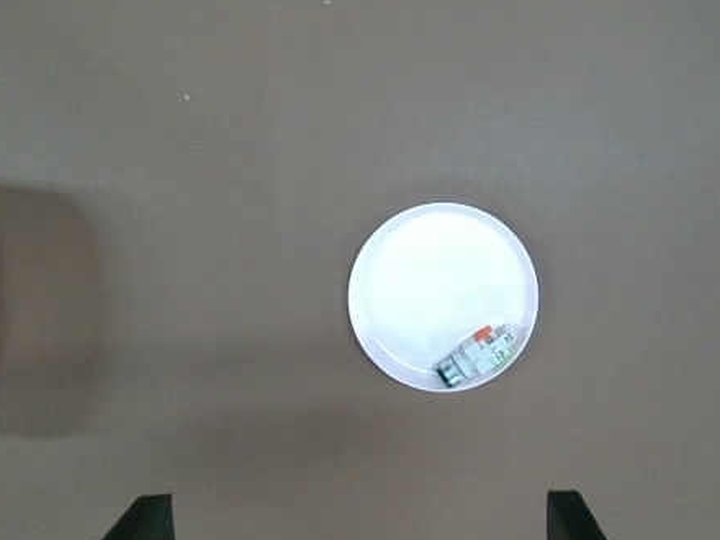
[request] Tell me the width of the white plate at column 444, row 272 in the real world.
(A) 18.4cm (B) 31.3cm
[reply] (A)
